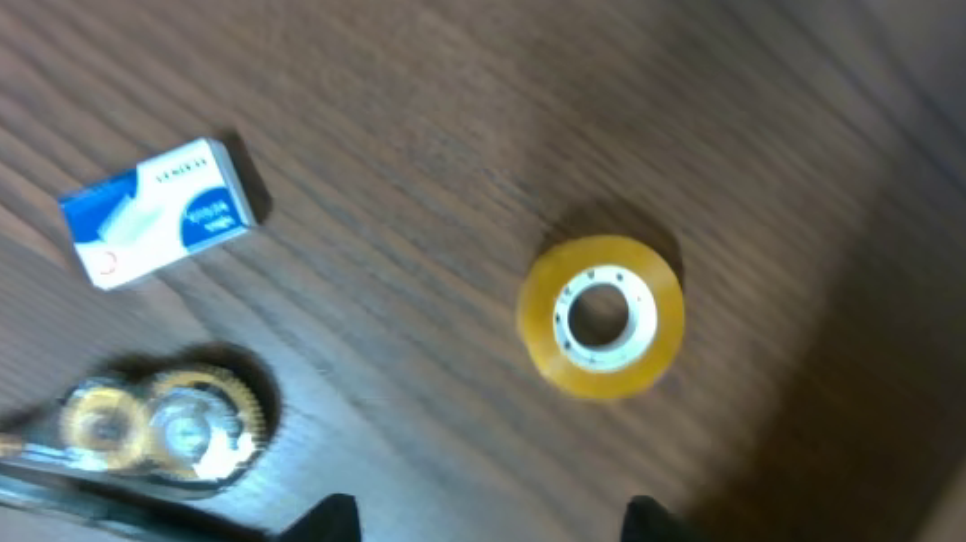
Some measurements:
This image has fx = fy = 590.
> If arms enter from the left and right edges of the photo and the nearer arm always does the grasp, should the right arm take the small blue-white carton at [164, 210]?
no
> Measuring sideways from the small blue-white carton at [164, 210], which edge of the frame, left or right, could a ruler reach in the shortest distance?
left
